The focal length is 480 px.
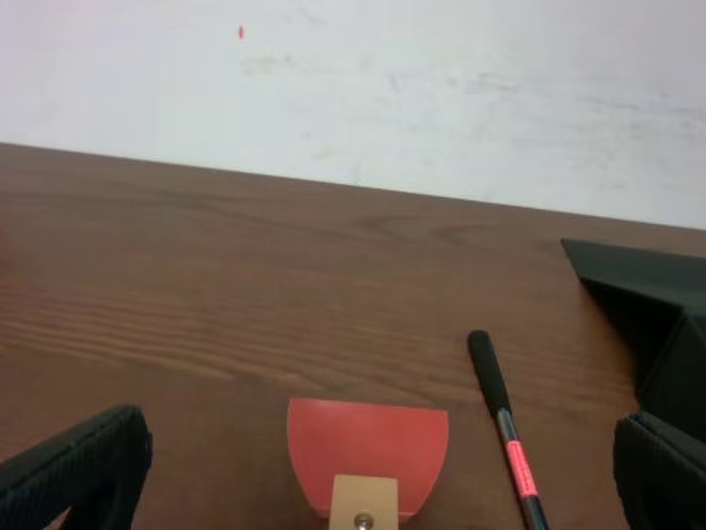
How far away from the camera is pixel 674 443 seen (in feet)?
0.244

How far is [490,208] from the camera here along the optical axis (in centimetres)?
58.9

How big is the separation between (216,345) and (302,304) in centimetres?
7.9

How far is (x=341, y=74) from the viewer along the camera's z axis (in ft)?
1.818

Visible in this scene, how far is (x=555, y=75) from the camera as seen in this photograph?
517 mm

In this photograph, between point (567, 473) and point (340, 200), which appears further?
point (340, 200)

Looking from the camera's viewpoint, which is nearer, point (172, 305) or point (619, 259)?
point (172, 305)

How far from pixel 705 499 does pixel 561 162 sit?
561 mm

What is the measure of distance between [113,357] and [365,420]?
0.603ft

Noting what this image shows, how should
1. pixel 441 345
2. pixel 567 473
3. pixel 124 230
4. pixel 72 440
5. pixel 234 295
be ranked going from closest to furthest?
pixel 72 440, pixel 567 473, pixel 441 345, pixel 234 295, pixel 124 230

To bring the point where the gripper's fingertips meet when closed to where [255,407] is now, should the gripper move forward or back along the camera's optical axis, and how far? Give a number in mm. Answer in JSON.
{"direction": "forward", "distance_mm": 215}

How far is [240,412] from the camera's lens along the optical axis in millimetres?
305

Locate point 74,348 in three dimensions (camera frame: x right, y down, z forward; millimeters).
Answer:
(-195, 58, 346)

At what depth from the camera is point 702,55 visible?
48.4 cm

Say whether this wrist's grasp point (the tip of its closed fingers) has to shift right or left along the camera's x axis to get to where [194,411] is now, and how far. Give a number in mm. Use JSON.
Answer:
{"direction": "left", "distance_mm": 104}

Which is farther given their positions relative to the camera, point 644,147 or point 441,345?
point 644,147

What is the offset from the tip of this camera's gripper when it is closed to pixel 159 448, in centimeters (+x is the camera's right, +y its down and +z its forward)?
(-11.6, 7.1, 18.6)

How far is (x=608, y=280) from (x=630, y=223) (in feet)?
0.574

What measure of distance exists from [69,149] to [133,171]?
0.382 ft

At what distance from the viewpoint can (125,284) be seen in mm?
413

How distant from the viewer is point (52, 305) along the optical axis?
15.14 inches

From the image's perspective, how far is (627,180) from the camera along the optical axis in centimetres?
56.2

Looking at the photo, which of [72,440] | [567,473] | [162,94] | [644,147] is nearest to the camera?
[72,440]

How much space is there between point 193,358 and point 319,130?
34.6cm

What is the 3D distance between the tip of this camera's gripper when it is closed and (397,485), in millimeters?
176

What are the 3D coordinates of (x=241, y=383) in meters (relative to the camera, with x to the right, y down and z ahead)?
(-0.074, 0.080, 0.327)

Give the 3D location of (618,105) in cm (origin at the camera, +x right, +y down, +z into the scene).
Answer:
(30.2, -18.2, 52.2)
